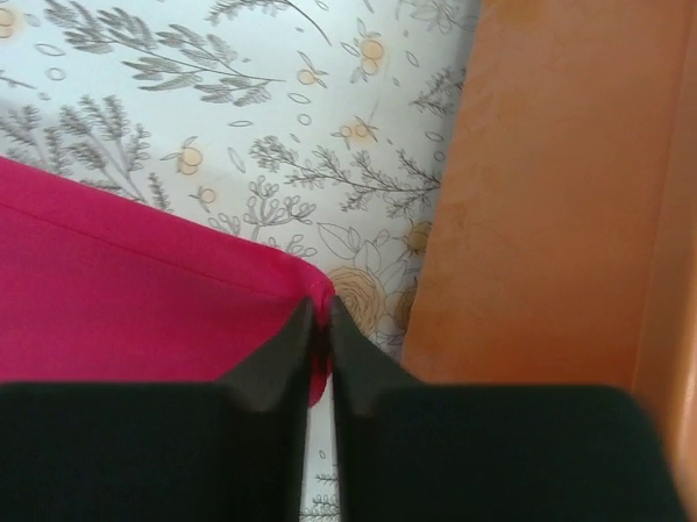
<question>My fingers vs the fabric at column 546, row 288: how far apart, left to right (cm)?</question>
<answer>Maybe 6.4 cm right.</answer>
